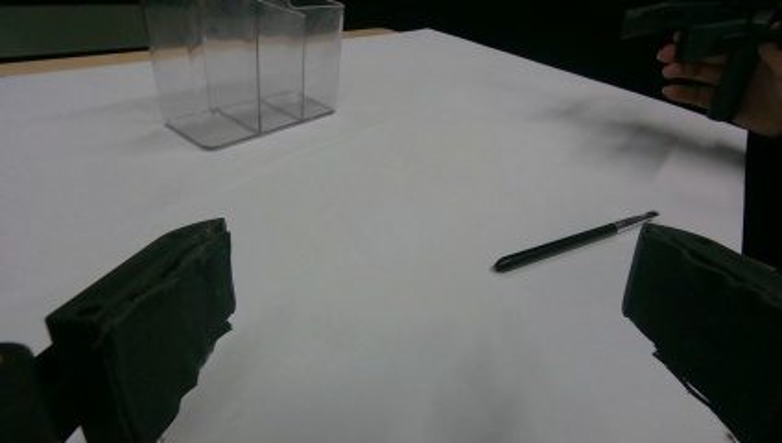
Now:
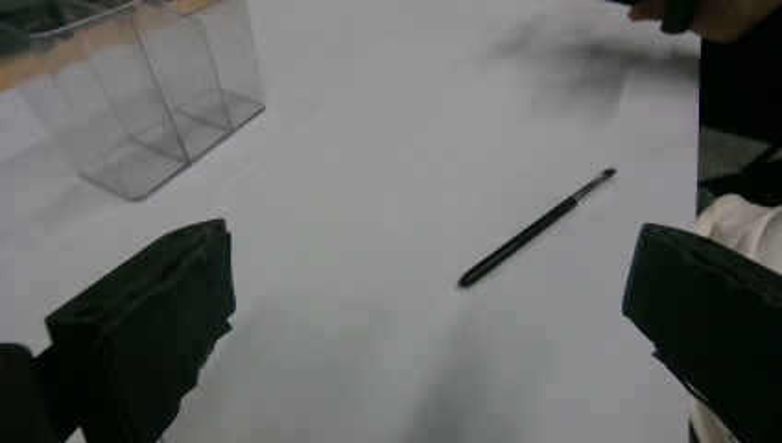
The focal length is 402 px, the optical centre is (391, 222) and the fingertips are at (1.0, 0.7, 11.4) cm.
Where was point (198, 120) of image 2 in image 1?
[275, 108]
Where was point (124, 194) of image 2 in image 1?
[199, 143]
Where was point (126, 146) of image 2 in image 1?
[212, 113]
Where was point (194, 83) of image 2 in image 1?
[281, 85]
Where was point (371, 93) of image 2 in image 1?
[430, 120]
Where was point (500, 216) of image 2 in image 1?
[539, 226]
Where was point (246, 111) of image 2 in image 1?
[317, 110]
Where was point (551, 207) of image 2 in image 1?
[591, 227]
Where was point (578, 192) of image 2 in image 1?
[619, 222]
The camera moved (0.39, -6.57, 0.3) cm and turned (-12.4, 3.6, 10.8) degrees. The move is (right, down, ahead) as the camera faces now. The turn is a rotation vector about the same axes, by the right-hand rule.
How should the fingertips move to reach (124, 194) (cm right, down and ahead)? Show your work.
Same point in image 1: (199, 143)
Lens distortion: small
Without the rotation = (199, 143) rotated by (12.4, -3.6, -10.8) degrees = (133, 88)
Parallax in y = 88 - 194 = -106 px
Pixels from centre = 88 - 222 = -134 px
Depth = (focal length · move down - pixels from centre · move ahead) / parallax = (402 · (-6.57) - (-134) · 0.3) / (-106) = (-2641.14 - (-40.2)) / (-106) = -2600.94 / (-106) = 24.5 cm
Right of the camera = (x - centre x) · depth / focal length = (124 - 391) · 24.5 / 402 = -16.3 cm
Down from the camera = (y - centre y) · depth / focal length = (194 - 222) · 24.5 / 402 = -1.7 cm
Offset = (right, down, depth) - fingertips = (-16.3, -1.7, 24.5) - (1.0, 0.7, 11.4) = (-17.3, -2.4, 13.1) cm
Between the fingers? no
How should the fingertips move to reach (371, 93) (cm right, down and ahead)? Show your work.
Same point in image 1: (430, 120)
Lens distortion: small
Without the rotation = (430, 120) rotated by (12.4, -3.6, -10.8) degrees = (377, 18)
Parallax in y = 18 - 93 = -75 px
Pixels from centre = 18 - 222 = -204 px
Depth = (focal length · move down - pixels from centre · move ahead) / parallax = (402 · (-6.57) - (-204) · 0.3) / (-75) = (-2641.14 - (-61.2)) / (-75) = -2579.94 / (-75) = 34.4 cm
Right of the camera = (x - centre x) · depth / focal length = (371 - 391) · 34.4 / 402 = -1.7 cm
Down from the camera = (y - centre y) · depth / focal length = (93 - 222) · 34.4 / 402 = -11.0 cm
Offset = (right, down, depth) - fingertips = (-1.7, -11.0, 34.4) - (1.0, 0.7, 11.4) = (-2.7, -11.7, 23.0) cm
Between the fingers? no
